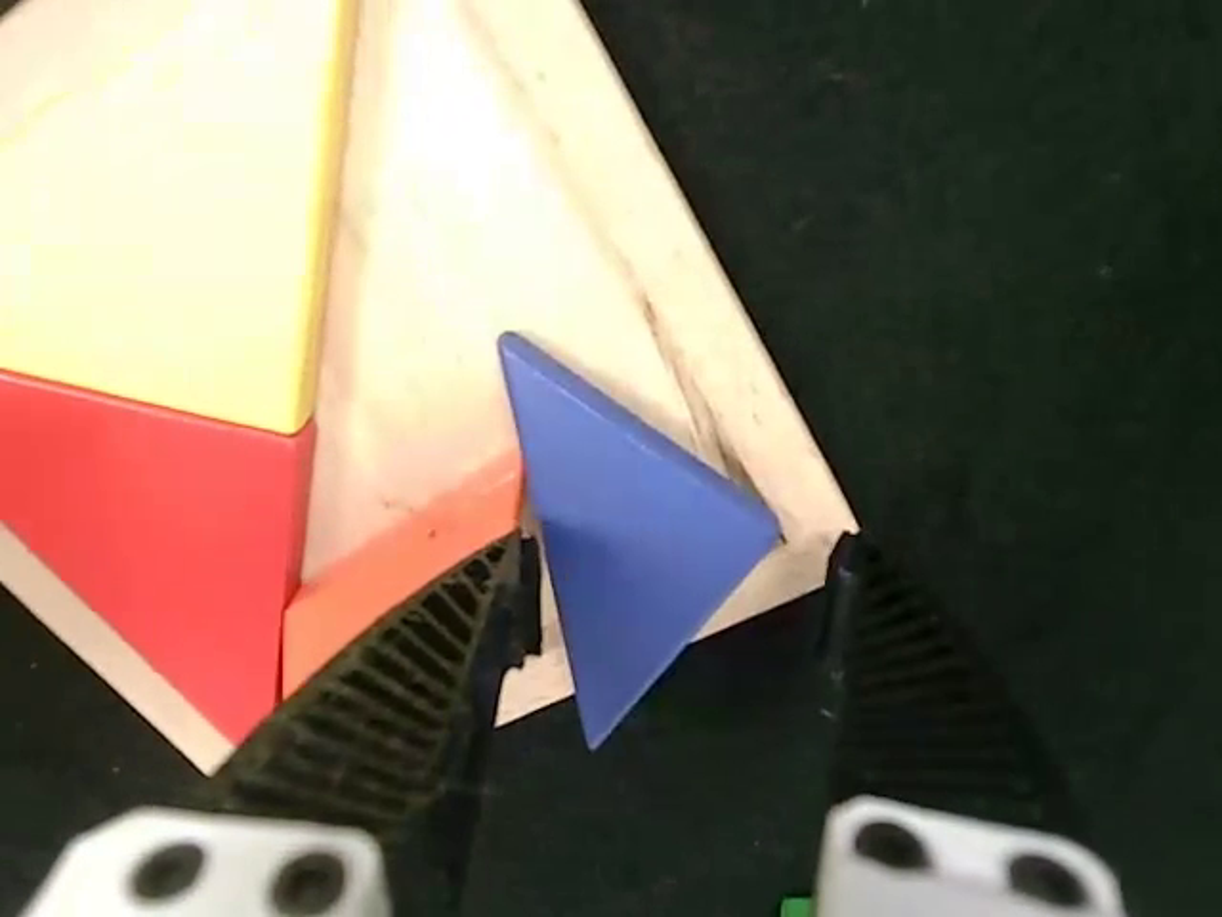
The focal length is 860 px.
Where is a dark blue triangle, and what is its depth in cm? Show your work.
Location: (631, 528)
Edges: (544, 542), (747, 493)
Span in pixels = sqrt((747 - 544)^2 + (542 - 493)^2) = 209 px
Physical span ≈ 3.2 cm
Depth = focal length * physical span / span in pixels = 860 * 3.2 / 209 = 13.2 cm
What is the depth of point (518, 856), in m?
0.176
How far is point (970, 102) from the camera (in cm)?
11.2
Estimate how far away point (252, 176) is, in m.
0.113
